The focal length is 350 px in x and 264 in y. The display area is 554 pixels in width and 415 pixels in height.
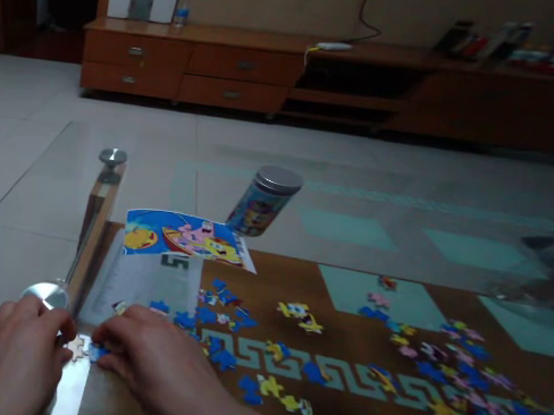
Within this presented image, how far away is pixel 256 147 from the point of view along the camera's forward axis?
5.168 feet

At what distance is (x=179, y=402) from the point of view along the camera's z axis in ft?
0.83

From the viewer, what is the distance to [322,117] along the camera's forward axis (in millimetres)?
1971

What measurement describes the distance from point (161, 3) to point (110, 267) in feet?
5.45

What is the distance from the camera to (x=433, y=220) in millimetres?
746

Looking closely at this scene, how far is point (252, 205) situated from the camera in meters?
0.49

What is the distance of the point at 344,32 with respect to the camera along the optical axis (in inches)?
73.61

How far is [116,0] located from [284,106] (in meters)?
1.06

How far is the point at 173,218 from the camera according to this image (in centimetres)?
49.0

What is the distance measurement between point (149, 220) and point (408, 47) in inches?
78.80

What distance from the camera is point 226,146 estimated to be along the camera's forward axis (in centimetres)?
152.3

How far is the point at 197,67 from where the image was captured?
5.025 ft

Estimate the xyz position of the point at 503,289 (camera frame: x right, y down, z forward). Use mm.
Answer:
(244, 124, 648)

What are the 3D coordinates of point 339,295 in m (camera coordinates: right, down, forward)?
(0.059, 0.131, 0.519)

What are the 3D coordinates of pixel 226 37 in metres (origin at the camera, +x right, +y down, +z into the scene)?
(-0.175, -1.045, 1.654)
